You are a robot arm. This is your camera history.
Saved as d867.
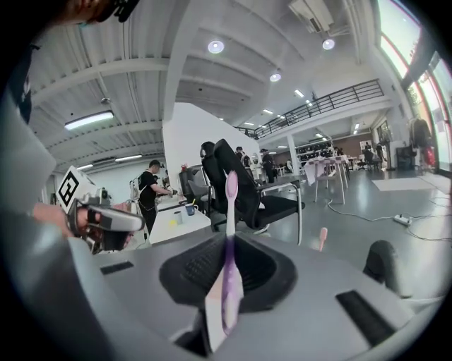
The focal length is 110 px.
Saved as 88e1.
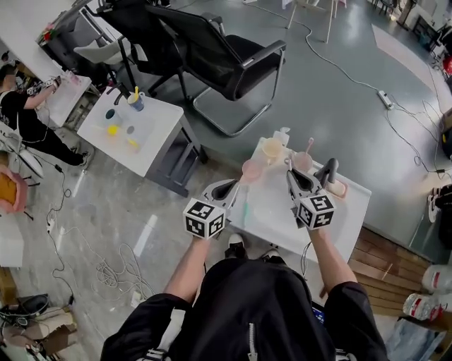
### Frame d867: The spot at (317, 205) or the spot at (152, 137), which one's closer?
spot at (317, 205)

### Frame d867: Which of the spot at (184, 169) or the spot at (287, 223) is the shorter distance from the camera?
spot at (287, 223)

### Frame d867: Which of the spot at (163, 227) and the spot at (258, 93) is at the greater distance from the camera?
spot at (258, 93)

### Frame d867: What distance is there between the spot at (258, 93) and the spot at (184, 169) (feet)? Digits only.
19.3

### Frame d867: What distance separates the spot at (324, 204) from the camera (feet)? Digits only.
4.7

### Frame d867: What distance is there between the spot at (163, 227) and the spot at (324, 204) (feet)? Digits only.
7.3

